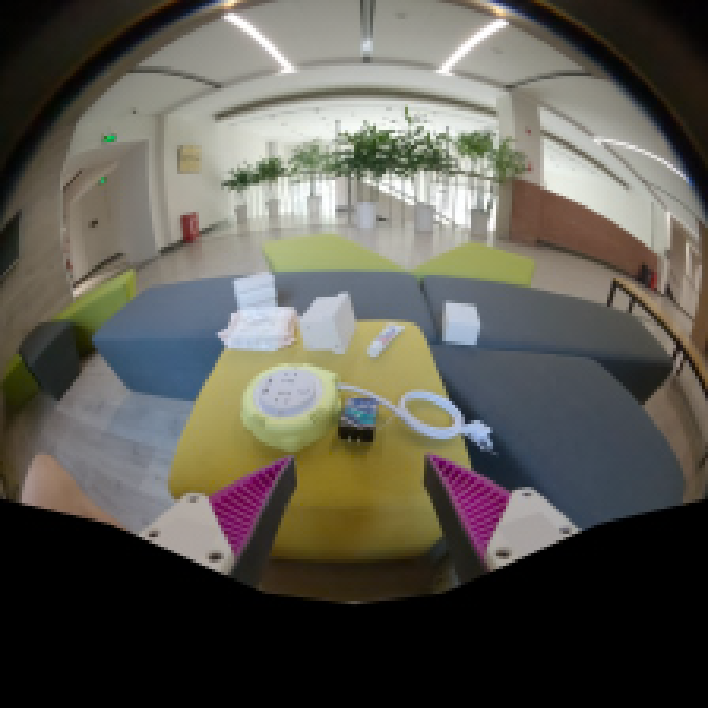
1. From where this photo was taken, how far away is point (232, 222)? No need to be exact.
approx. 540 centimetres
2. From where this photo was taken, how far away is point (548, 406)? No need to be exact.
approx. 44 centimetres
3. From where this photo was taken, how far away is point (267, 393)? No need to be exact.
approx. 36 centimetres
